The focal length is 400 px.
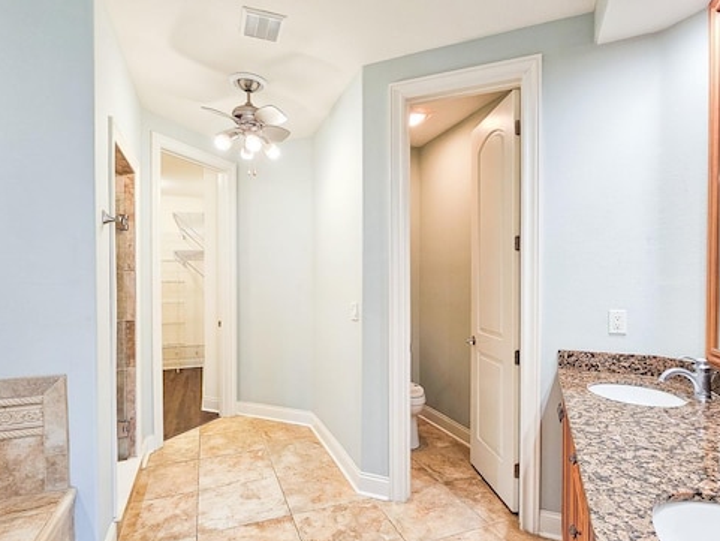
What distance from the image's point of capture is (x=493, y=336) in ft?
7.68

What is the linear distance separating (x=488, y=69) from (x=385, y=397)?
6.07ft

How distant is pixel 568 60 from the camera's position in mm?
1974

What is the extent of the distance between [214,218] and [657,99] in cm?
336

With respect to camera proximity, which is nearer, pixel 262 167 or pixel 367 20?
pixel 367 20

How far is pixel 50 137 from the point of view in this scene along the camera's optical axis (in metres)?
1.64

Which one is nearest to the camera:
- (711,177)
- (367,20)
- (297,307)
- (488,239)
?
(711,177)

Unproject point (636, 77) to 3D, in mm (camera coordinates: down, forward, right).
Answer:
(-865, 1858, 1259)

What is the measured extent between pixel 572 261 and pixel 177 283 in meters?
5.87

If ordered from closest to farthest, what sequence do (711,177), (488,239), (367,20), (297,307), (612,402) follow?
(612,402), (711,177), (367,20), (488,239), (297,307)

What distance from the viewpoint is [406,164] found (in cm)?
232

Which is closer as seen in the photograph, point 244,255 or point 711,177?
point 711,177

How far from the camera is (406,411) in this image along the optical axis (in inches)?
87.6

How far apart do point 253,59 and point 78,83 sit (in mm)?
976

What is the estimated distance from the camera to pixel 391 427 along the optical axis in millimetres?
2233

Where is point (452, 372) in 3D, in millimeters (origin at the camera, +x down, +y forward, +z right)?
(885, 3341, 800)

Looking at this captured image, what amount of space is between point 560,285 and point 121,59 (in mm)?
2610

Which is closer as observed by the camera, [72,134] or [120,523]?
[72,134]

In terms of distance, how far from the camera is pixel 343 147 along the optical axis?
2.78 metres

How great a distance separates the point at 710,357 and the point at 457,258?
1.91 metres

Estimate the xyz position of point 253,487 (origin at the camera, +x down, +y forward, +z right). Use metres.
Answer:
(1.37, 2.41, -0.66)

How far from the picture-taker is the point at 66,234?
164 centimetres

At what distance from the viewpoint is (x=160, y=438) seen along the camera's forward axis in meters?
3.02
